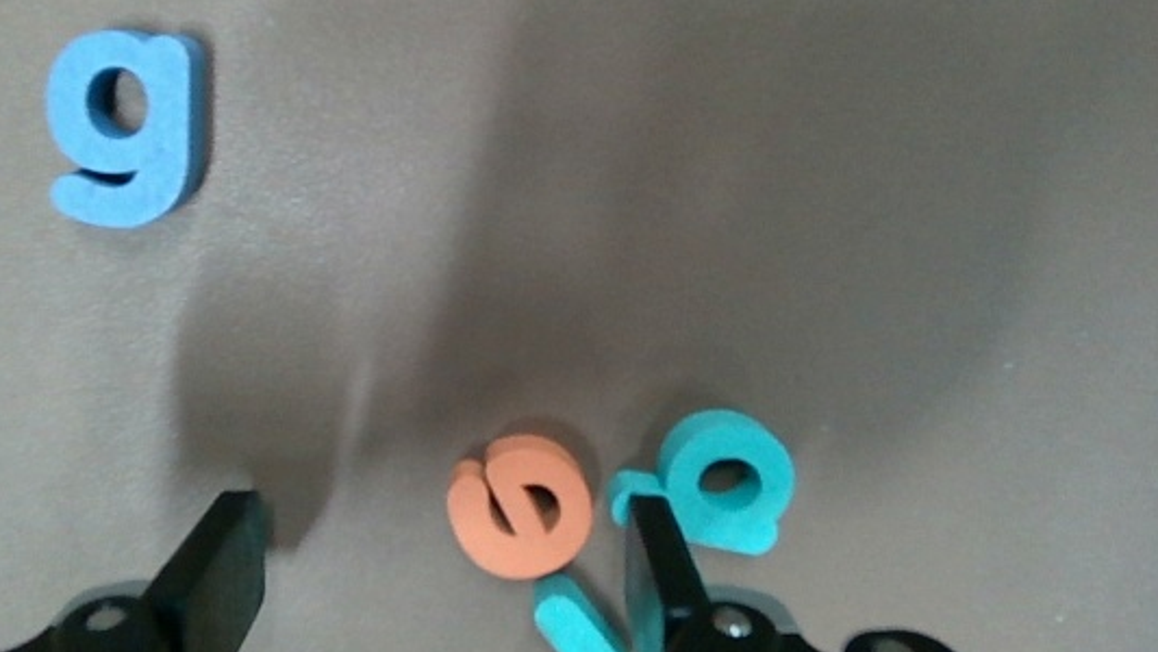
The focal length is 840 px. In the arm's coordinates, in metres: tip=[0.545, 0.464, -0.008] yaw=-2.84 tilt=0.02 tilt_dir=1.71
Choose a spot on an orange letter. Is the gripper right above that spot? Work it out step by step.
Orange letter: pixel (526, 542)
Going straight down, the gripper lands at: (449, 531)
Gap right in the picture ≈ 0.014 m
Gap up in the picture ≈ 0.003 m
Picture right, in the arm's axes = (cos(yaw), sin(yaw)) = (cos(-2.84), sin(-2.84)) = (-0.955, -0.297)
Picture up, in the arm's axes = (-sin(yaw), cos(yaw)) = (0.297, -0.955)
Move = gap right * picture right + gap up * picture up = 0.014 * (-0.955, -0.297) + 0.003 * (0.297, -0.955) = (-0.012, -0.007) m
New position = tip + move = (0.545, 0.464) + (-0.012, -0.007) = (0.533, 0.457) m
Distance to move = sqrt((-0.012)^2 + (-0.007)^2) = 0.014 m
Lined up (within 0.02 m)? 0.014 < 0.02, so yes
